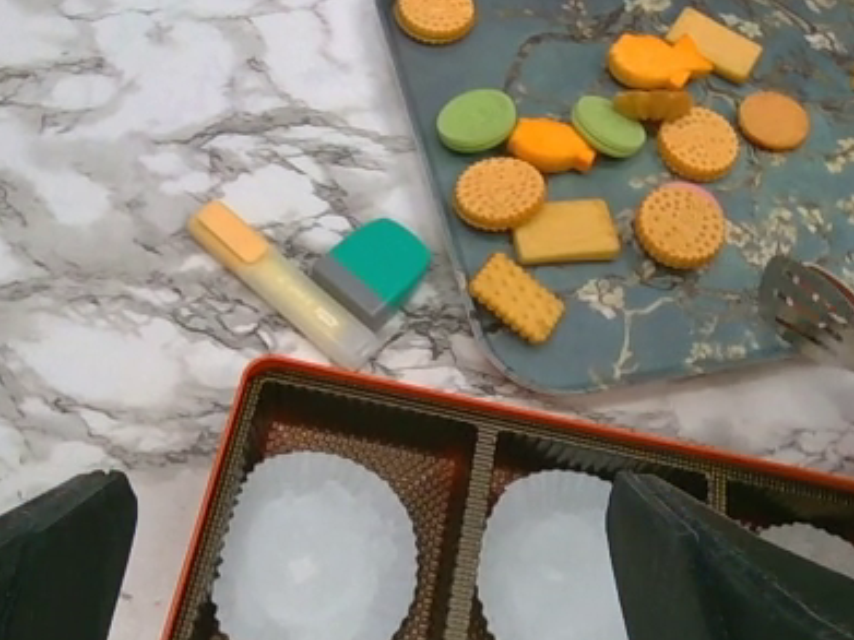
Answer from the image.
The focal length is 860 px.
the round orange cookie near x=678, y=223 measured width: 4.7 cm
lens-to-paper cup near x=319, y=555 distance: 37.0 cm
